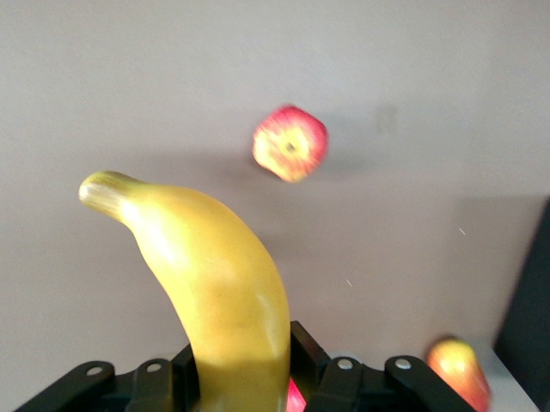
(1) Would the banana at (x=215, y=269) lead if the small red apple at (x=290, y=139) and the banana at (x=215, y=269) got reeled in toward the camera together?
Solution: yes
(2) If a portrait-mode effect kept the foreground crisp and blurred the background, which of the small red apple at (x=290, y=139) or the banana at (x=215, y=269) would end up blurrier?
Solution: the small red apple
